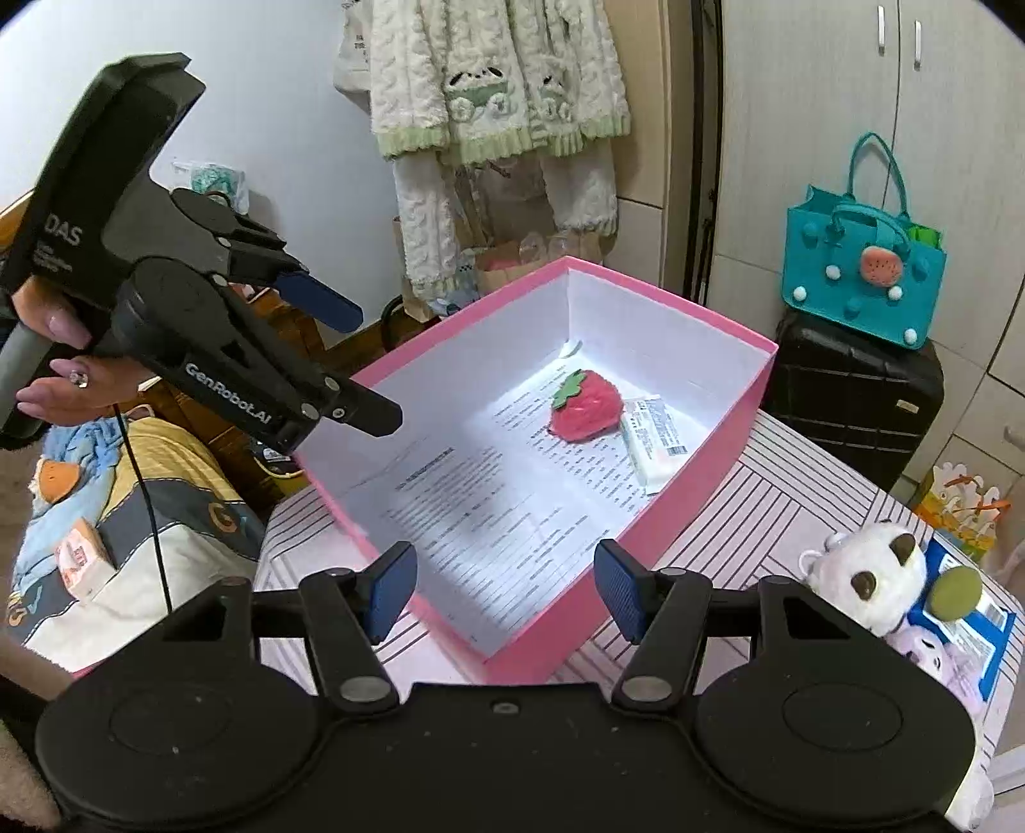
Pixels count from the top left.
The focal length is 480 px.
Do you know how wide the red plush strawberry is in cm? 5.6 cm
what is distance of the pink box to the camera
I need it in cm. 26.0 cm
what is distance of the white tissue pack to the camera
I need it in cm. 35.1 cm
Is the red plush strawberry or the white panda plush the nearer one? The white panda plush
